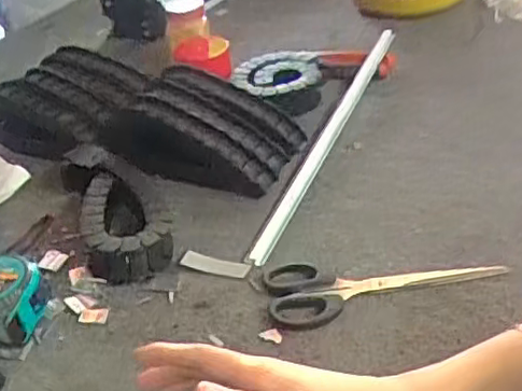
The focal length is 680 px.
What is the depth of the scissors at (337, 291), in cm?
50.2
